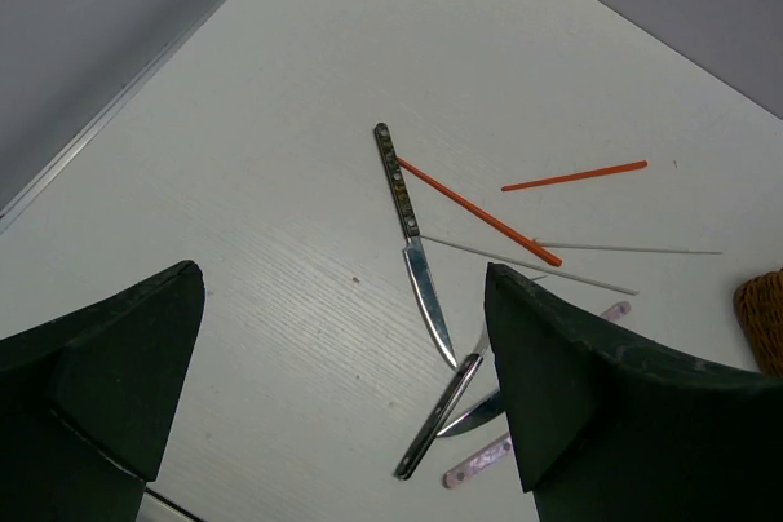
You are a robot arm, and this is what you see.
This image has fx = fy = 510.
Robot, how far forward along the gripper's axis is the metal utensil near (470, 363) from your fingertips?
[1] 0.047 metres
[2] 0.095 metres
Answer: 2
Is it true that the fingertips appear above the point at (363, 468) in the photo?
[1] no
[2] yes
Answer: 2
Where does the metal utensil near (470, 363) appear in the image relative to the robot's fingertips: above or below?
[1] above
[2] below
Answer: 2
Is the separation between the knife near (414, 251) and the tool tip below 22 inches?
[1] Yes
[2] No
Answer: 1
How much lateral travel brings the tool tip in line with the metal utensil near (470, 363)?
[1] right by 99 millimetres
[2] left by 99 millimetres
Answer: 1
